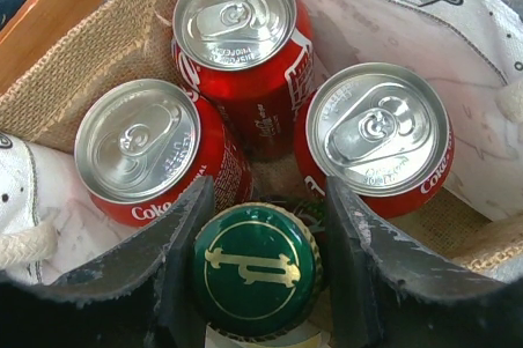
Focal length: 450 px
Tell me if the tool tip is pointed at the red cola can at (150, 135) with no more than 2 cm of miss.

no

does the gripper need to shift right to line up with the bag at (521, 176)

yes

How far the fingers are from the green-and-gold cap?

5.0 cm

Suppose you drive the end effector forward by 7 cm. Would you still come up short of the red cola can at (150, 135)?

no

